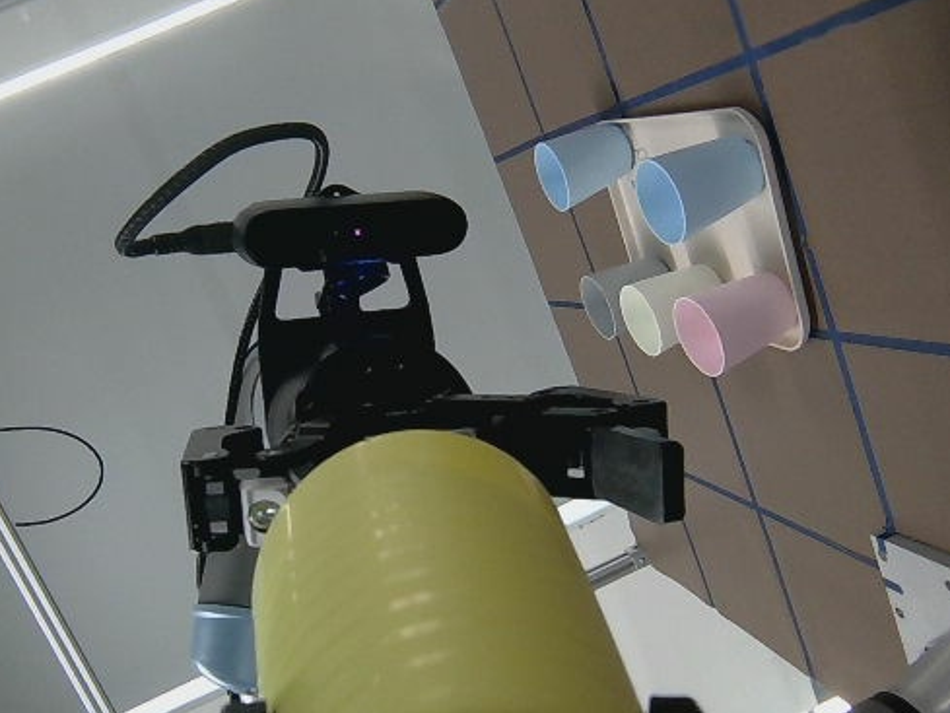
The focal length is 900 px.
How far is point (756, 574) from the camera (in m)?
1.146
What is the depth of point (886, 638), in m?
0.900
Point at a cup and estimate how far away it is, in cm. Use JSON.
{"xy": [692, 185], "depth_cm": 72.6}
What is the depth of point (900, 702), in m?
0.706
